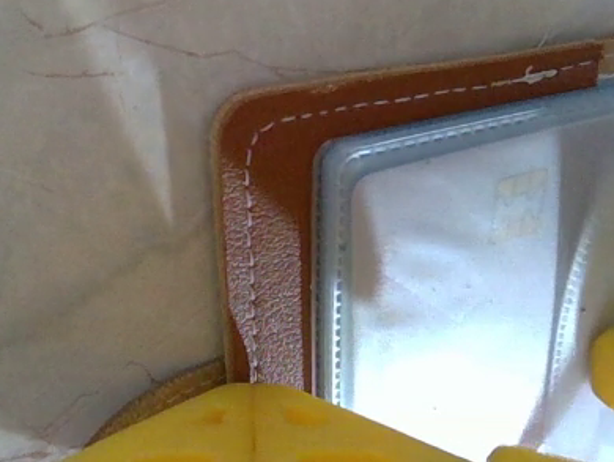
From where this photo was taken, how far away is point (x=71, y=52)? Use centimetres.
6.2 cm
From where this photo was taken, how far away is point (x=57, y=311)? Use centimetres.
7.7 cm
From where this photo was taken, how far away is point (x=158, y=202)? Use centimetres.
7.6 cm
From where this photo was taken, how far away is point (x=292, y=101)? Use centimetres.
7.5 cm
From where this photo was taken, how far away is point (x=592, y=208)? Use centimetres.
10.1 cm
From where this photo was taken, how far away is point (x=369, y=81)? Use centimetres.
7.8 cm
